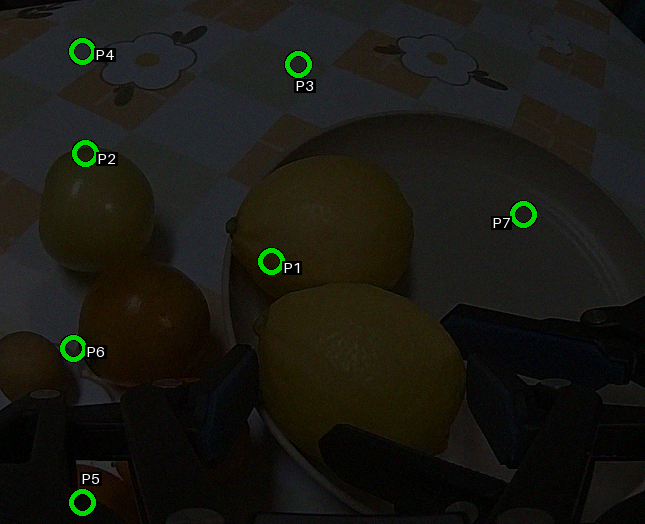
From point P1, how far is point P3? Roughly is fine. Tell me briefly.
Close to 17 cm.

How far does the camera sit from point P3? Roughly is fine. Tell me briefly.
I'd say 31 cm.

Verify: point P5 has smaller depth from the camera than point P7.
Yes.

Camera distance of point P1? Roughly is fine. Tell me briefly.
18 cm.

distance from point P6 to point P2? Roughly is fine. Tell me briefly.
~7 cm

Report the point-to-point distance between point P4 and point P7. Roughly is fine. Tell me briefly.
~26 cm

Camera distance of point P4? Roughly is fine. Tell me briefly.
29 cm.

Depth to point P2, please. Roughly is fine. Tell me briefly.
19 cm from the camera.

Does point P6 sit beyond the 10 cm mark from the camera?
Yes.

